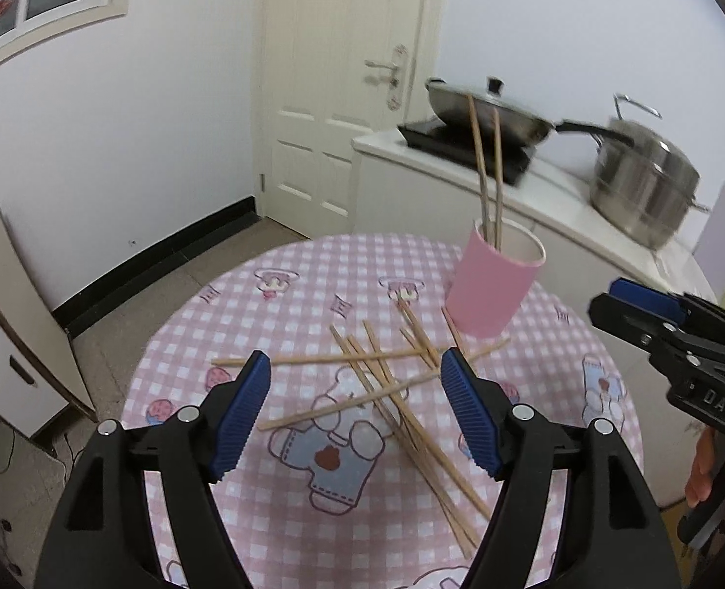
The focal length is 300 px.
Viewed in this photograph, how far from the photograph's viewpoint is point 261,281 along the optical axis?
1.131ft

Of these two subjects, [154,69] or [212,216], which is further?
[212,216]

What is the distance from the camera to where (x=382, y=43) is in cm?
80.0

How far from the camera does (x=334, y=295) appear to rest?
1.120 ft

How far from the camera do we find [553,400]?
25.9 cm

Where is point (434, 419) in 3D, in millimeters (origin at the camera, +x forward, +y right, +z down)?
(245, 63, 110)

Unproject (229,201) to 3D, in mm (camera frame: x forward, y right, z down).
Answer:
(1574, -769, -532)

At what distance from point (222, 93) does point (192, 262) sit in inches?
35.06

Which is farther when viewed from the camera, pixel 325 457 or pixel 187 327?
pixel 187 327

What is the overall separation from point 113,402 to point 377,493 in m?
1.141

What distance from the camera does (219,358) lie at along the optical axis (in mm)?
261

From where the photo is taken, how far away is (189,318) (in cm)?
28.9

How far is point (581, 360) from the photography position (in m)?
0.298

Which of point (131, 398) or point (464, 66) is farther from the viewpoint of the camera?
point (464, 66)

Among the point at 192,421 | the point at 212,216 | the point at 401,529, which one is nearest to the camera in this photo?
the point at 192,421

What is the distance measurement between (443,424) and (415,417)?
0.028 metres

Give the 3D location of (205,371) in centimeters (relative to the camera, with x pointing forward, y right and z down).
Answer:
(24.9, -14.5, 7.3)

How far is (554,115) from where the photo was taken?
2.123 ft

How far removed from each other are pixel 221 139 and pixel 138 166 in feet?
1.558

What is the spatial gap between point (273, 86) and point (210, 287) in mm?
1327

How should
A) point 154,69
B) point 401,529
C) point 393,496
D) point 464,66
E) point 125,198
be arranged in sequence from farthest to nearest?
point 125,198 > point 154,69 > point 464,66 > point 393,496 > point 401,529

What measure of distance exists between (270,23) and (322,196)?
0.948 meters

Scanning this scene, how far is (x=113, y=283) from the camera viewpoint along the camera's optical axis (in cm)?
113.7
